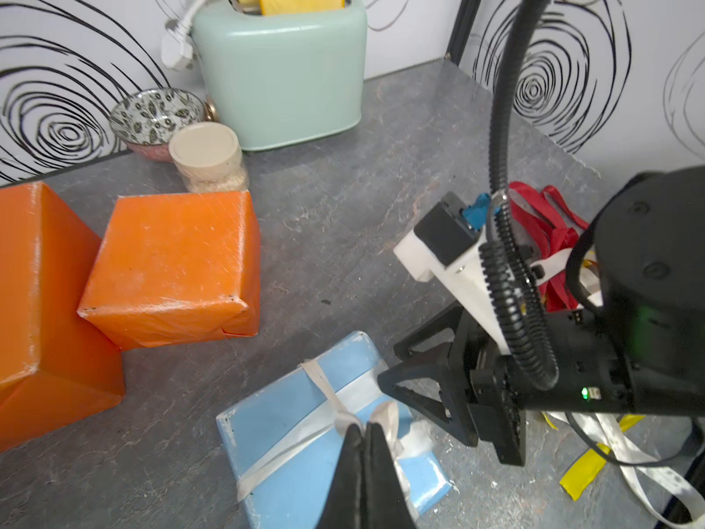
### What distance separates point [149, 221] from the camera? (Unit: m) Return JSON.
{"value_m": 0.306}

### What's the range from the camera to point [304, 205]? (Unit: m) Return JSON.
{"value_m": 0.430}

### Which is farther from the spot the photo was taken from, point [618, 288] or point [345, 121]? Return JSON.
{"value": "point [345, 121]"}

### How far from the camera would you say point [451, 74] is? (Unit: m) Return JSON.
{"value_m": 0.642}

